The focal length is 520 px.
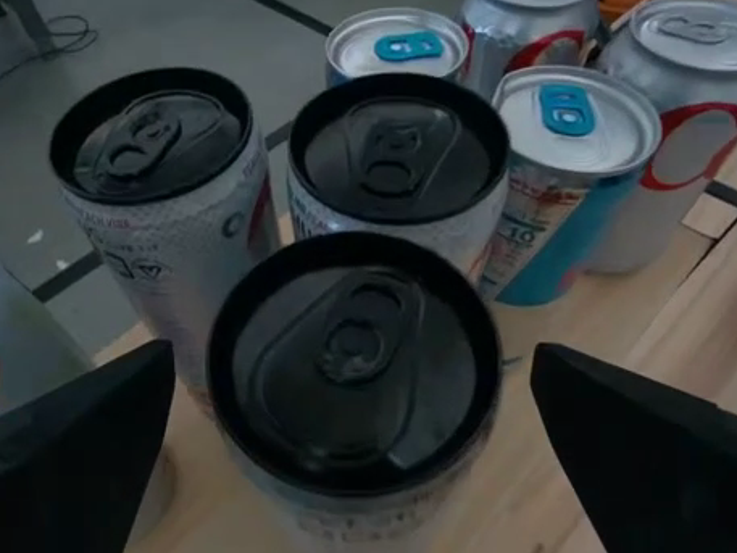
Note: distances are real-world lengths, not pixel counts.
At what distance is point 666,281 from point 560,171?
0.588ft

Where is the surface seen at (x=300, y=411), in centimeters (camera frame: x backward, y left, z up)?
(-9.2, 1.2, -2.4)

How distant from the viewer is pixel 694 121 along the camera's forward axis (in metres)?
0.211

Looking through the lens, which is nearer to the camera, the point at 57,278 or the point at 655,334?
the point at 655,334

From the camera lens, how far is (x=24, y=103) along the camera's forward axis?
1968 millimetres

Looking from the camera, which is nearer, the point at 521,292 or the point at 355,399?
the point at 355,399

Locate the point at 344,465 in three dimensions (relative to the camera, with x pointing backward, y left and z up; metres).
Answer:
(-0.088, 0.004, -0.032)

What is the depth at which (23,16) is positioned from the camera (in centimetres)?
209.9

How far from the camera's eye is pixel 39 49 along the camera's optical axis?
7.200 ft

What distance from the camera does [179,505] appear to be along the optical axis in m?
0.223

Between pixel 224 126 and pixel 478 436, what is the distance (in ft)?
0.324

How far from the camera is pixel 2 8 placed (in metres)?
2.316

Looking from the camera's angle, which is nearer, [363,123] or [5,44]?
[363,123]

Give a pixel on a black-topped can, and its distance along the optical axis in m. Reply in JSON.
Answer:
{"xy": [352, 365], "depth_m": 0.096}

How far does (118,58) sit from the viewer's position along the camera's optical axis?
2168 mm

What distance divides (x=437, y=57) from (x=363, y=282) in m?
0.117

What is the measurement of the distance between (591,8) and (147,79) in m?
0.195

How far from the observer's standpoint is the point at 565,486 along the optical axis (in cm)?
37.4
